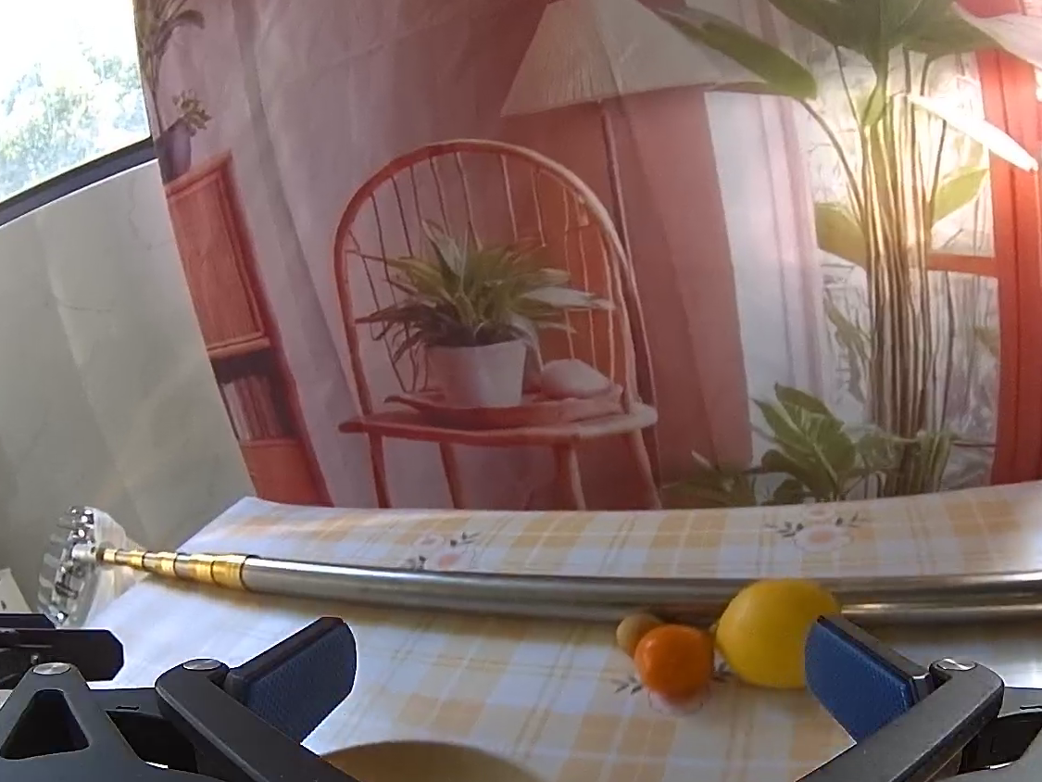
How wide is the orange seen at (676, 658), for grasping purposes? Give it in centimetres.
Answer: 3.9 cm
How far is the orange seen at (676, 658) from me, looking through this camera? Give it in centimetres.
Answer: 33.0 cm
The yellow lemon seen at (763, 624) — depth? Give it in centimetres.
Answer: 30.9 cm
